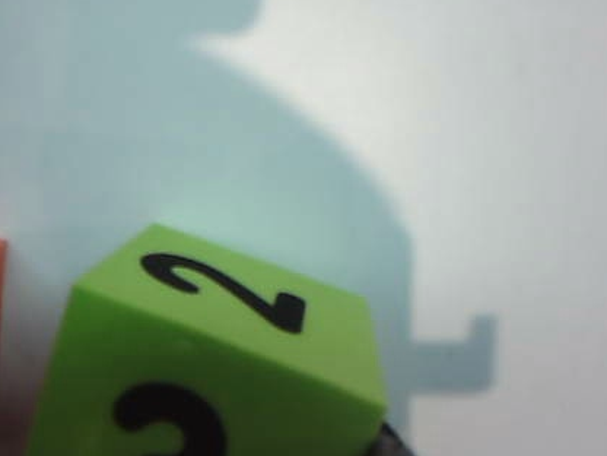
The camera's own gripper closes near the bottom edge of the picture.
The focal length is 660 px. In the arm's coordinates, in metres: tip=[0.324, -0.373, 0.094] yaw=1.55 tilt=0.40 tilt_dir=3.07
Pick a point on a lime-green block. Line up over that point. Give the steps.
Lime-green block: at (200, 404)
Going straight down, the gripper lands at: (155, 428)
Error right in the picture ≈ 0.006 m
Error up in the picture ≈ 0.004 m
Picture right, in the arm's axes = (cos(yaw), sin(yaw)) = (cos(1.55), sin(1.55)) = (0.021, 1.000)
Picture up, in the arm's axes = (-sin(yaw), cos(yaw)) = (-1.000, 0.021)
Move = error right × picture right + error up × picture up = 0.006 × (0.021, 1.000) + 0.004 × (-1.000, 0.021) = (-0.004, 0.006) m
Target = tip + move = (0.324, -0.373) + (-0.004, 0.006) = (0.320, -0.367) m
Distance to move = √((-0.004)² + 0.006²) = 0.007 m
Already lined up (within 0.02 m)? 0.007 < 0.02, so yes
